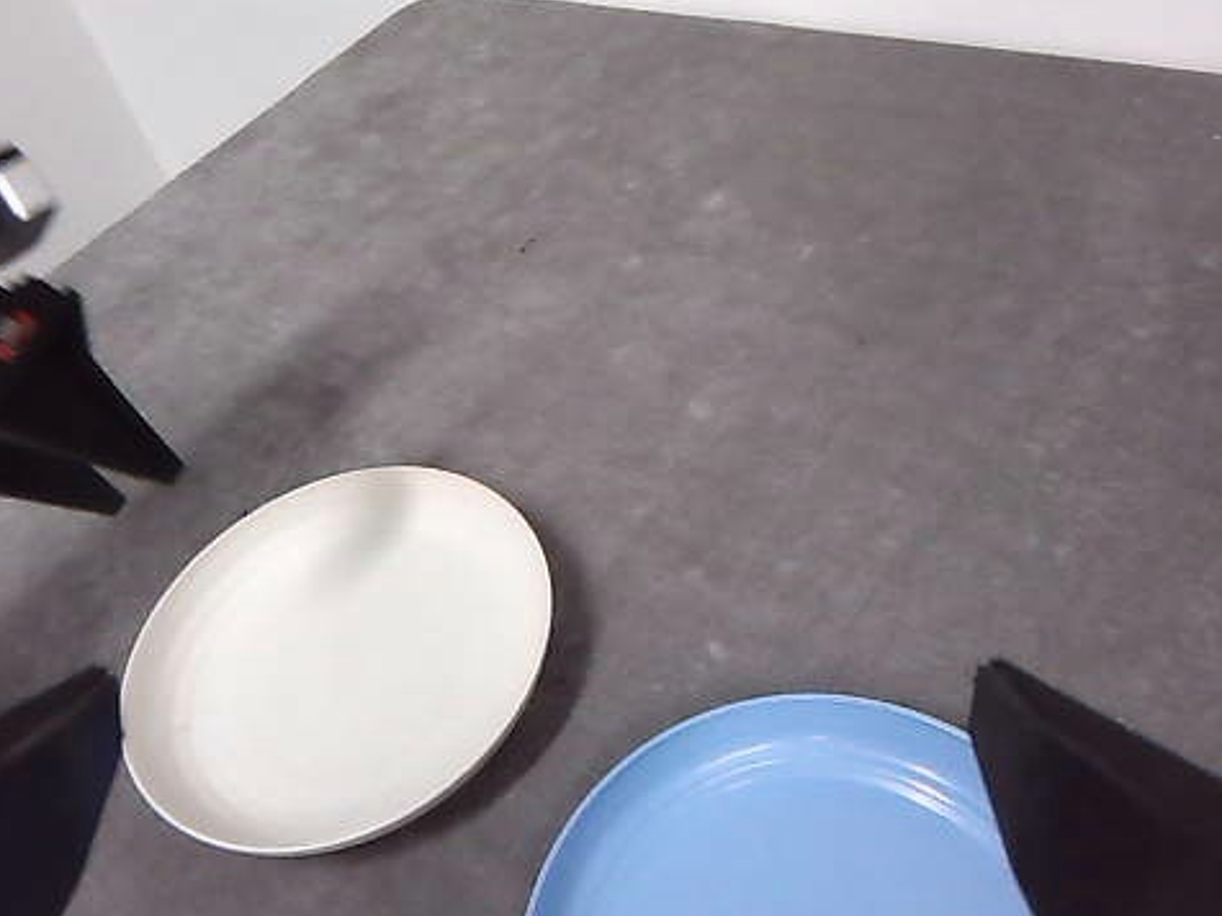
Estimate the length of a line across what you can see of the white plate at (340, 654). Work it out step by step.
Real size: about 19.8 cm
Edge pixels: (174, 826), (503, 497)
Size in the image = sqrt((503 - 174)^2 + (826 - 497)^2) = 465 px
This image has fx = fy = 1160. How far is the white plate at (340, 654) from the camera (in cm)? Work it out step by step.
Depth = focal length * real size / size in the image = 1160 * 19.8 / 465 = 49.4 cm
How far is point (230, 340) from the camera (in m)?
0.73
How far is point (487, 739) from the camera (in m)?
0.47
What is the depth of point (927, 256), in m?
0.63
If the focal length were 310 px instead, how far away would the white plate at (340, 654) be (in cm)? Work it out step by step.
Depth = focal length * real size / size in the image = 310 * 19.8 / 465 = 13.2 cm
